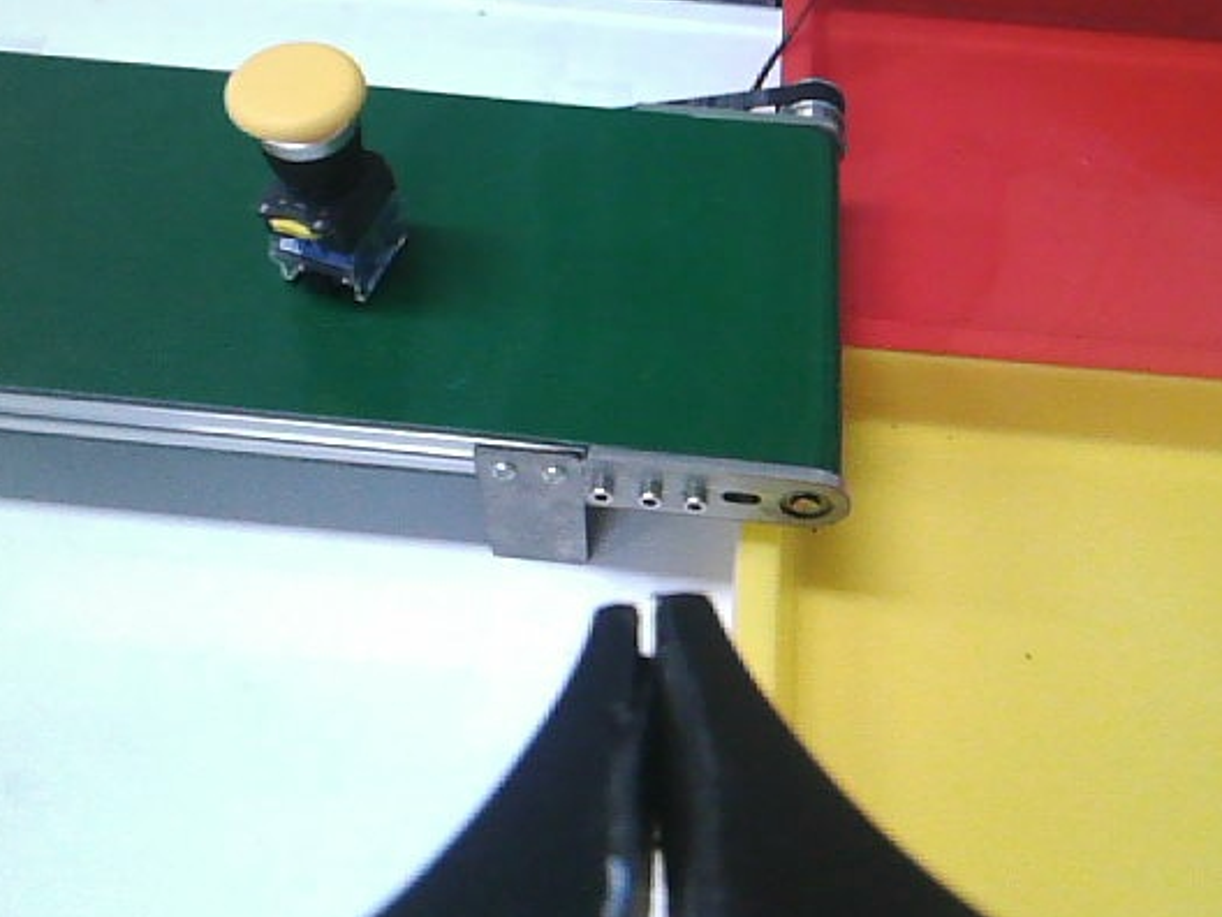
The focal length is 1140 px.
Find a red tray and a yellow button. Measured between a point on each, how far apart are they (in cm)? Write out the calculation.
Red tray: at (1121, 156), depth ~ 51.9 cm
Yellow button: at (297, 91), depth ~ 31.0 cm
Offset in the image plane ~ 31.1 cm
Depth offset = 51.9 - 31.0 = 20.9 cm
Distance = sqrt(offset in the image plane**2 + depth offset**2) = sqrt(31.1**2 + 20.9**2) = 37.5 cm
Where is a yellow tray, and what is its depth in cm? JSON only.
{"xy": [1084, 647], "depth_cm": 37.9}
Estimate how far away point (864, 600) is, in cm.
38.8
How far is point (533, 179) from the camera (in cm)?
40.3
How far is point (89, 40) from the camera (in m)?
0.54
